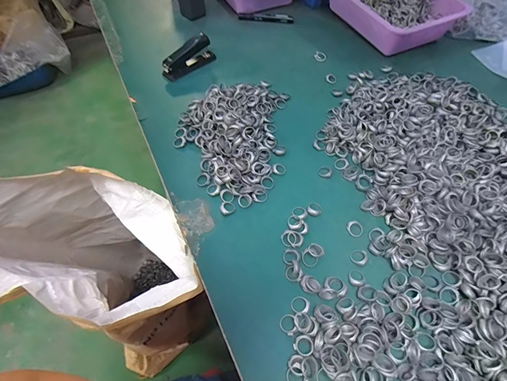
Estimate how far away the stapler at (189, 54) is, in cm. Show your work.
Edge pixels: (162, 67), (210, 42)
Physical size ≈ 11.8 cm
Apparent size = √((210 − 162)² + (67 − 42)²) = 54 px
Focal length ≈ 300 px
Distance = focal length × physical size / apparent size = 300 × 11.8 / 54 = 65.6 cm
